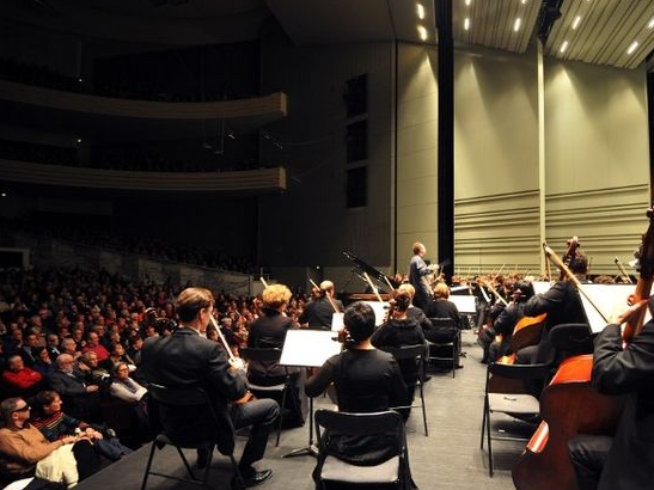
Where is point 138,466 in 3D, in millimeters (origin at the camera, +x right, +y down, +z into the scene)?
(-1471, 1739, 4122)

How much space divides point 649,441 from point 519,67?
45.4 ft

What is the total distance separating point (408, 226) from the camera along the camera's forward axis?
1613 cm

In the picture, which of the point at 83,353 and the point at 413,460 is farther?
the point at 83,353

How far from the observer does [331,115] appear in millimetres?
18467

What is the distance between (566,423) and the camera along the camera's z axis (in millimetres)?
2200

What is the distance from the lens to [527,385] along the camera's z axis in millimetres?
4223

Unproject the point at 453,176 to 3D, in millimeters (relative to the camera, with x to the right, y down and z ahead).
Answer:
(3813, -2065, 15150)

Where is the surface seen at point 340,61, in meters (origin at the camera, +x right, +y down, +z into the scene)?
(0.49, -6.49, 18.24)

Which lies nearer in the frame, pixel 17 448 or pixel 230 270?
pixel 17 448

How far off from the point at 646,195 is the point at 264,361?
425 inches

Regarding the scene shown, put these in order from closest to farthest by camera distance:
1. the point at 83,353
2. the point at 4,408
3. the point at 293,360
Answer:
the point at 293,360 < the point at 4,408 < the point at 83,353

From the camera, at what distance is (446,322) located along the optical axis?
642cm

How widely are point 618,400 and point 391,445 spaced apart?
1.28 meters

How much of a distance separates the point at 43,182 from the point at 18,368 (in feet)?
44.3

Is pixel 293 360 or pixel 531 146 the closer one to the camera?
pixel 293 360

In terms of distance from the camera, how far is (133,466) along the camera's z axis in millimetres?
4129

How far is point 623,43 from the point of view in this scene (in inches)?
430

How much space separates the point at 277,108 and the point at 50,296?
9.65m

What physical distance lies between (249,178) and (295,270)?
3684 millimetres

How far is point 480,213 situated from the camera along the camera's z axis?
14.4 meters

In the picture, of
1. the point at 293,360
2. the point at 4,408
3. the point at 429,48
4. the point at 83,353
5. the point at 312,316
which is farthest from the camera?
the point at 429,48

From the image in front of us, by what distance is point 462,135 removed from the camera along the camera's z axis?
14926 mm
